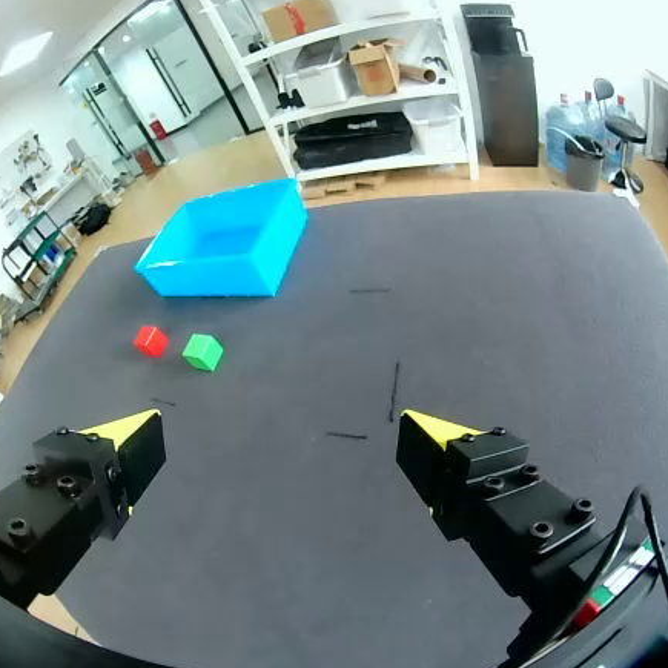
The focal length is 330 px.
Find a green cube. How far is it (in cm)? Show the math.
Location: (203, 352)
Edge pixels: (187, 342), (220, 362)
Size in the image = sqrt((220 - 187)^2 + (362 - 342)^2) = 39 px
Physical size: about 4.5 cm
Distance from the camera = focal length * physical size / size in the image = 330 * 4.5 / 39 = 38.1 cm
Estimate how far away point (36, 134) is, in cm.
317.0
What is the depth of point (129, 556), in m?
0.230
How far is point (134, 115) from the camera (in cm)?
361.5
